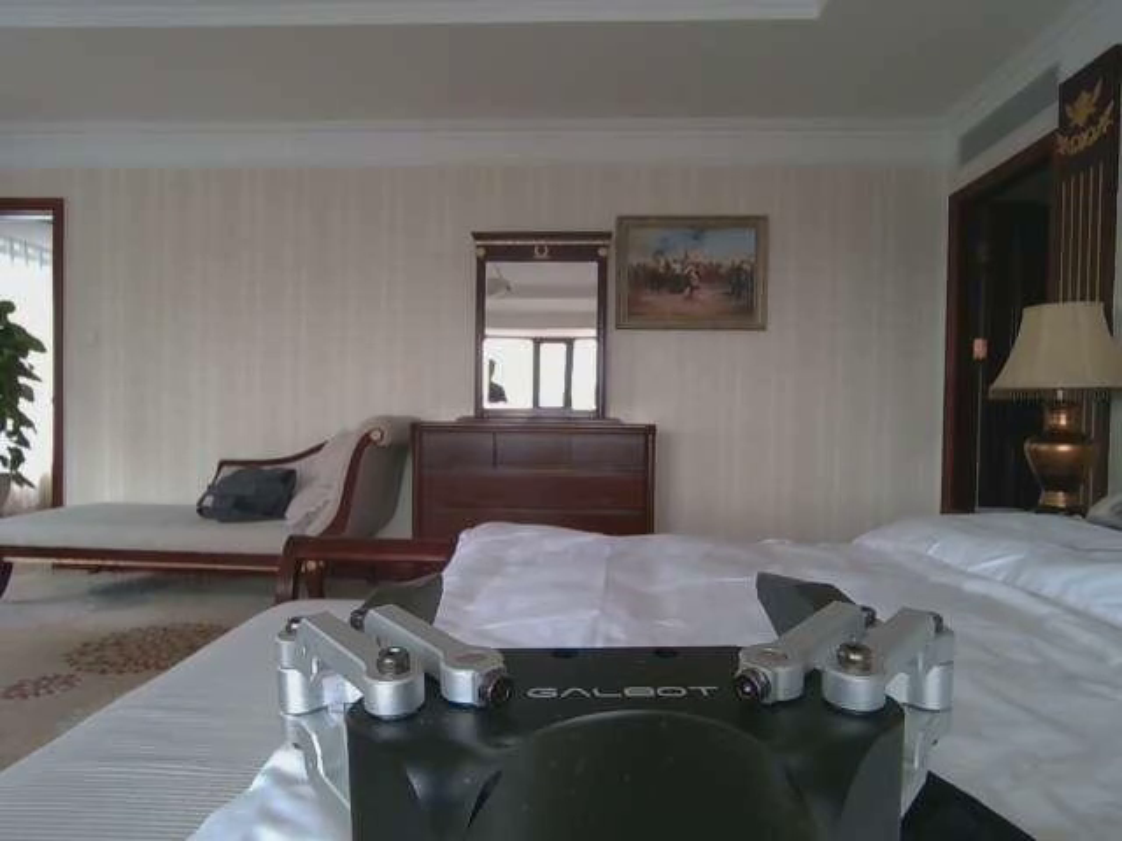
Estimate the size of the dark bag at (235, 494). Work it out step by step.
Physical size ≈ 44.1 cm
Edges: (202, 494), (291, 494)
Apparent size = 291 - 202 = 89 px
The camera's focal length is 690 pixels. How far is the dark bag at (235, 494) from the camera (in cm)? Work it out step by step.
Distance = focal length * physical size / apparent size = 690 * 44.1 / 89 = 341.9 cm
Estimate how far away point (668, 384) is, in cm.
371.4
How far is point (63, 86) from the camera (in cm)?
332.7
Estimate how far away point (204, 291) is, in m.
3.792
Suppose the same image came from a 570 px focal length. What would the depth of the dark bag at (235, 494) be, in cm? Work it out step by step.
Distance = focal length * physical size / apparent size = 570 * 44.1 / 89 = 282.4 cm
